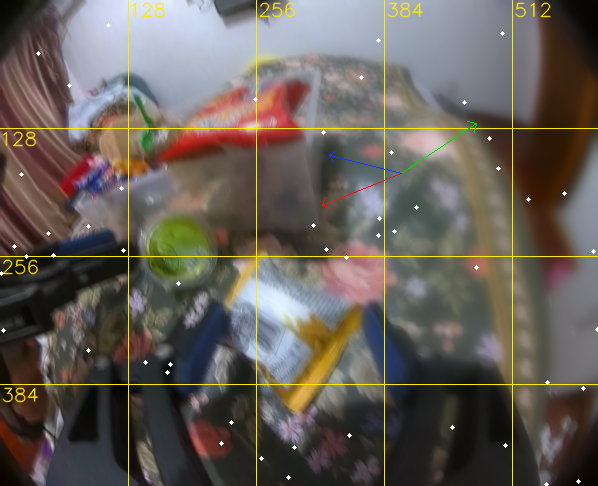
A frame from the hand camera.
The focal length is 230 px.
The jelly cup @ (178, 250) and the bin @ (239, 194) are two inches apart.
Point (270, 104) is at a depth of four inches.
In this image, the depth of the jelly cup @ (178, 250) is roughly six inches.
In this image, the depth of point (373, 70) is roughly seventeen inches.
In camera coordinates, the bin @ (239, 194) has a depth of six inches.
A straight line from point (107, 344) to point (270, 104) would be nine inches long.
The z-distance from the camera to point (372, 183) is seven inches.
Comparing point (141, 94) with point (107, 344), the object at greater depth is point (141, 94).
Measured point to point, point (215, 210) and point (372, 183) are five inches apart.
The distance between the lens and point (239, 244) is seven inches.
